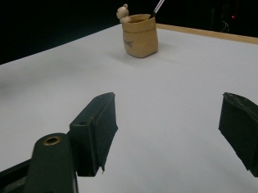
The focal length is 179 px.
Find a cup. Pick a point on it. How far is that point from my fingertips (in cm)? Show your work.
Where the fingertips would meet: pixel (167, 108), depth ~ 11.2 cm
Cup: pixel (140, 37), depth ~ 37.1 cm
Ahead = object depth - fingertip depth = 37.1 - 11.2 = 25.9 cm
Right of the fingertips ~ -3.5 cm
Down from the fingertips ~ -13.4 cm
Distance = sqrt(ahead**2 + right**2 + down**2) = sqrt(25.9**2 + (-3.5)**2 + (-13.4)**2) = 29.4 cm
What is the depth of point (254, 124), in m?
0.07
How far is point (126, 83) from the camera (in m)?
0.32
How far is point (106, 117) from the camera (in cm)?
8.5
